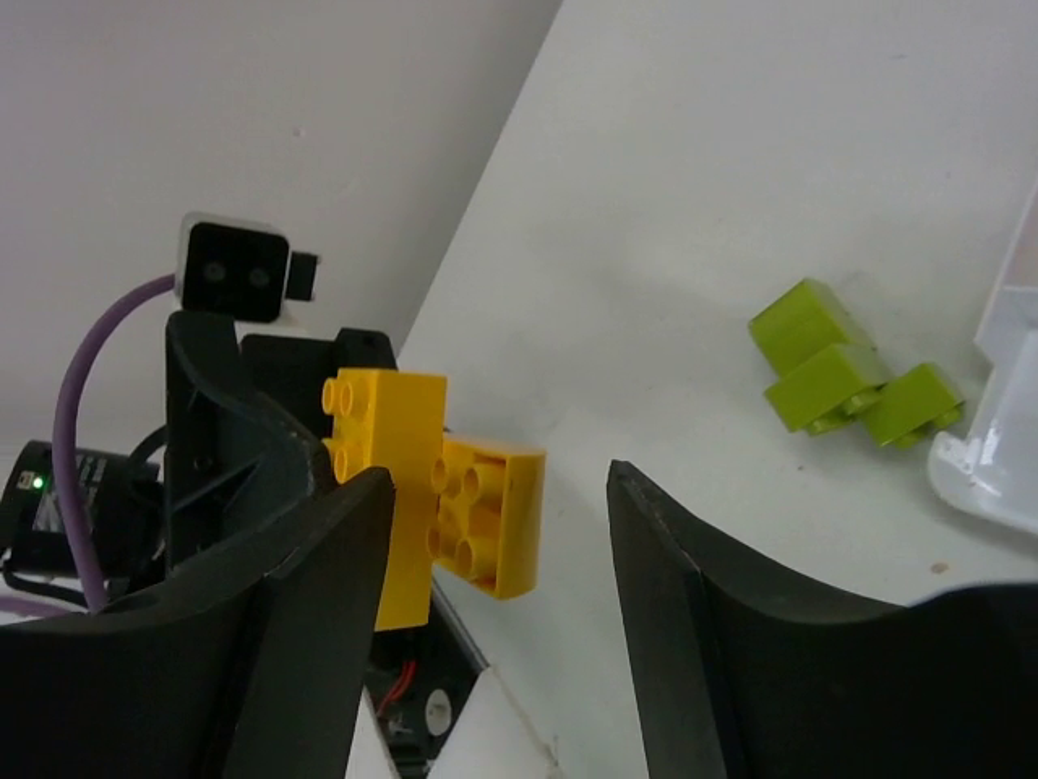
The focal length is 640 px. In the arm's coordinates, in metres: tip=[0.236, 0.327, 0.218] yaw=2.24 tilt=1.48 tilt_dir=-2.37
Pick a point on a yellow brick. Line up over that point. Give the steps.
Yellow brick: pixel (488, 482)
Spot straight below the gripper: (499, 476)
Gap right in the picture ≈ 0.003 m
Gap up in the picture ≈ -0.005 m
Picture right, in the arm's axes = (cos(yaw), sin(yaw)) = (cos(2.24), sin(2.24)) = (-0.620, 0.784)
Picture up, in the arm's axes = (-sin(yaw), cos(yaw)) = (-0.784, -0.620)
Move = gap right × picture right + gap up × picture up = 0.003 × (-0.620, 0.784) + (-0.005) × (-0.784, -0.620) = (0.002, 0.005) m
New position = tip + move = (0.236, 0.327) + (0.002, 0.005) = (0.238, 0.332) m
Distance to move = √(0.002² + 0.005²) = 0.005 m
Lined up before moving (within 0.02 m)? 0.005 < 0.02, so yes
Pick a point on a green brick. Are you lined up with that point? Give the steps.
Green brick: pixel (834, 385)
Spot straight below the gripper: (499, 476)
Gap right in the picture ≈ 0.034 m
Gap up in the picture ≈ 0.060 m
Picture right, in the arm's axes = (cos(yaw), sin(yaw)) = (cos(2.24), sin(2.24)) = (-0.620, 0.784)
Picture up, in the arm's axes = (-sin(yaw), cos(yaw)) = (-0.784, -0.620)
Move = gap right × picture right + gap up × picture up = 0.034 × (-0.620, 0.784) + 0.060 × (-0.784, -0.620) = (-0.068, -0.011) m
New position = tip + move = (0.236, 0.327) + (-0.068, -0.011) = (0.168, 0.316) m
Distance to move = √((-0.068)² + (-0.011)²) = 0.069 m
Lined up (within 0.02 m)? 0.069 ≥ 0.02, so no
